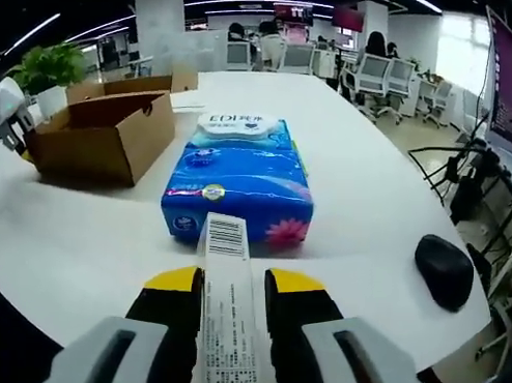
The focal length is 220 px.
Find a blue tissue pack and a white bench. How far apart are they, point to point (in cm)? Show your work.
Blue tissue pack: at (240, 178), depth ≈ 19.8 cm
White bench: at (85, 239), depth ≈ 21.2 cm
Offset in the image plane ≈ 19.5 cm
Depth offset = 21.2 - 19.8 = 1.4 cm
Distance = √(offset in the image plane² + depth offset²) = √(19.5² + 1.4²) = 19.6 cm
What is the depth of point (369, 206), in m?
0.236
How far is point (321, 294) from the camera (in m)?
0.076
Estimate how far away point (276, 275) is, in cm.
9.5
